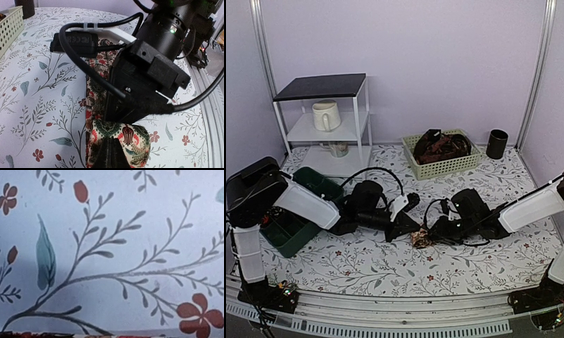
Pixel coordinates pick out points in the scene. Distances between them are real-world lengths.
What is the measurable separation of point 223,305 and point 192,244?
0.79 inches

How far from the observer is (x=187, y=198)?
8.1 centimetres

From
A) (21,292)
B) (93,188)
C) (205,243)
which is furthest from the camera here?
(21,292)

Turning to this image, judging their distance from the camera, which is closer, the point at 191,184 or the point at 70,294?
the point at 191,184

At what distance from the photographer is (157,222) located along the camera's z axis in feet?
0.282

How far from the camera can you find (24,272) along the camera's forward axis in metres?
0.120

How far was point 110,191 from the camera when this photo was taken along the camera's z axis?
0.096 metres

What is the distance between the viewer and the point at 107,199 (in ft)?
0.315

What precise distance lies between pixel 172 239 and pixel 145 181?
21 mm

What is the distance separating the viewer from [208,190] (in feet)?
0.253

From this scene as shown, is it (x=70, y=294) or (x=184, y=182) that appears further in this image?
(x=70, y=294)

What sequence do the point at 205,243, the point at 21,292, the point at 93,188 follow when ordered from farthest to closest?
the point at 21,292 → the point at 93,188 → the point at 205,243

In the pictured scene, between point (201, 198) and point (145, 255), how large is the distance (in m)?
0.026

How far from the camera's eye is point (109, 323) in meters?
0.095

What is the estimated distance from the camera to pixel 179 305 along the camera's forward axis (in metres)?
0.081

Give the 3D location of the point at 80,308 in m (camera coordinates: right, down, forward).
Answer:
(-0.012, 0.021, 0.102)

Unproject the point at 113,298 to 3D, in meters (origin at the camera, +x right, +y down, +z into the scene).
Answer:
(0.001, 0.015, 0.094)

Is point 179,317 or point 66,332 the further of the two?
point 66,332

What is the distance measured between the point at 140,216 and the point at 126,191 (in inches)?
0.41

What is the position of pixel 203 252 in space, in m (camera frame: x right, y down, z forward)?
(0.027, -0.001, 0.078)

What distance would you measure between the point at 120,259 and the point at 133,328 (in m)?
0.024

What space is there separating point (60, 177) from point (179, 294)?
0.066m

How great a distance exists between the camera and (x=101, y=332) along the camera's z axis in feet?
0.316
